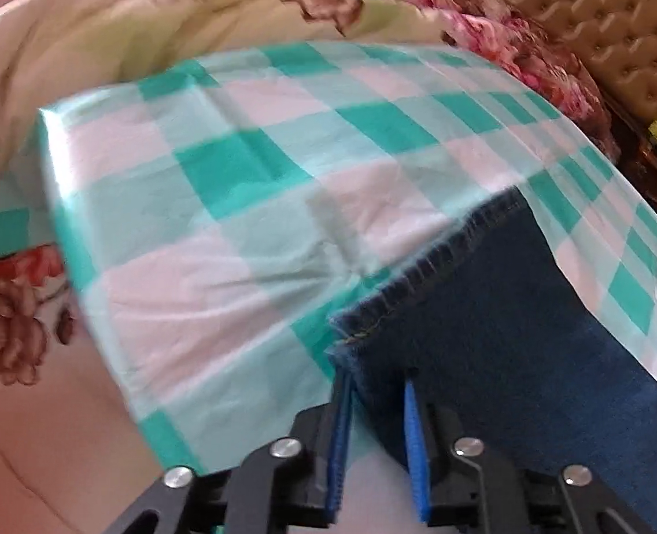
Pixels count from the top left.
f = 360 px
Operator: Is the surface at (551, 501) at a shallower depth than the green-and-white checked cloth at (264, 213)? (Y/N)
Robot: Y
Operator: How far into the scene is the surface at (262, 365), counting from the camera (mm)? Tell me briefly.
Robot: Measured from the camera, the surface at (262, 365) is 124 millimeters away.
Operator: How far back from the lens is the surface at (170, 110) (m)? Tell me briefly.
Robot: The distance between the lens and the surface at (170, 110) is 0.187 meters.
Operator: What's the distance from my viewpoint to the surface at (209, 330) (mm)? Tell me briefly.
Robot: The z-distance from the camera to the surface at (209, 330) is 125 millimeters.
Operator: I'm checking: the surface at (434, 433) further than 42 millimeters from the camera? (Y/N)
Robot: Y
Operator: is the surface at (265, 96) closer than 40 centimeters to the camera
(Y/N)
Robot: Y
